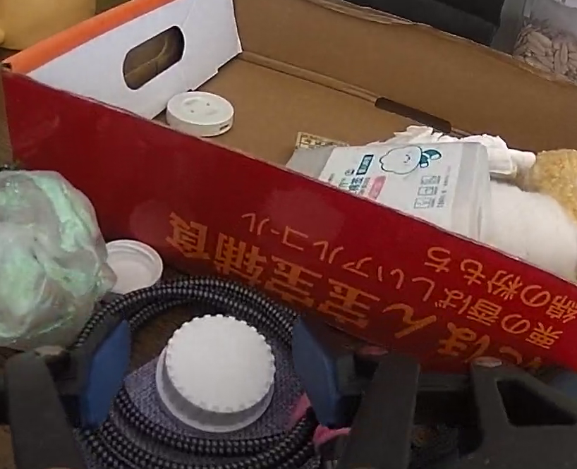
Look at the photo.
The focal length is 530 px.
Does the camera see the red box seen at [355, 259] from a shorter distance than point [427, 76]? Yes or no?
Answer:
Yes
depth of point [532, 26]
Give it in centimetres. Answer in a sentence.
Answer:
The depth of point [532, 26] is 42.4cm.
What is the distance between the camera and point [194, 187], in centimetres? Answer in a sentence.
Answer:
Looking through the camera, point [194, 187] is about 18.3cm away.
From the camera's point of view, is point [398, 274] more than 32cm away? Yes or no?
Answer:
No
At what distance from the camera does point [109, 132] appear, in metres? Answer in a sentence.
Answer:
Relative to the camera, point [109, 132] sits at a depth of 0.181m.
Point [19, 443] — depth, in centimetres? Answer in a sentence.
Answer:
Measured from the camera, point [19, 443] is 6.0cm away.
